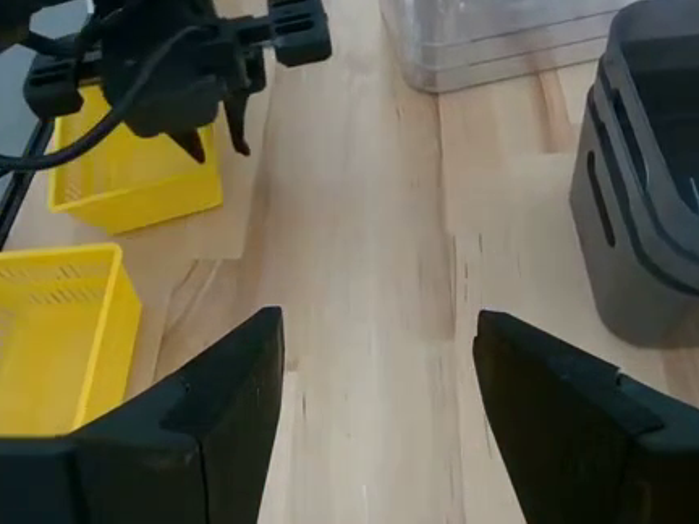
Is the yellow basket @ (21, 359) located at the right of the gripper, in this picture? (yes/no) no
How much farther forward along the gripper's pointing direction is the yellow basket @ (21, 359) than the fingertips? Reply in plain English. The forward offset of the yellow basket @ (21, 359) from the gripper's fingertips along the gripper's pointing direction is 0.192m.
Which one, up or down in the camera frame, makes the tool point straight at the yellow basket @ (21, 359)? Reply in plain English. As shown by the wrist cam, the gripper reaches the yellow basket @ (21, 359) in aim by moving down.
